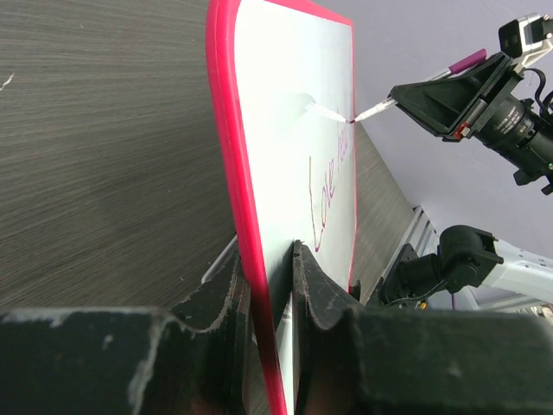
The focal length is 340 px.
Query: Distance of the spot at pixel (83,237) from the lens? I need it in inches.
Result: about 9.6 inches
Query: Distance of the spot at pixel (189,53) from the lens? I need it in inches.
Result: about 16.9 inches
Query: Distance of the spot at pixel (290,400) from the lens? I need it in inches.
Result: about 5.5 inches
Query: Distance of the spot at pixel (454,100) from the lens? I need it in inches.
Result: about 15.0 inches
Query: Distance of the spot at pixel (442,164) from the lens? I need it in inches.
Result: about 30.7 inches
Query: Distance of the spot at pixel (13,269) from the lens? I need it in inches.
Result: about 8.2 inches
